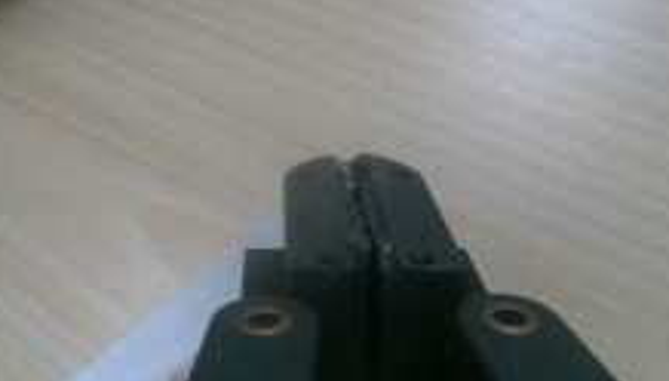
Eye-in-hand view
Of the two, the point at [440, 265] and the point at [397, 72], which is closest to the camera?
point at [440, 265]

Is the point at [514, 367] at a shallower depth than the point at [645, 244]?
Yep

Please compute the straight-line distance between the point at [514, 367] and the point at [13, 299]. Use centimeters. Roughly is fine.
11

How far would I have to move to get from the point at [440, 265] to the point at [645, 244] in a straight line in centimeters? Roughly is fine.
10

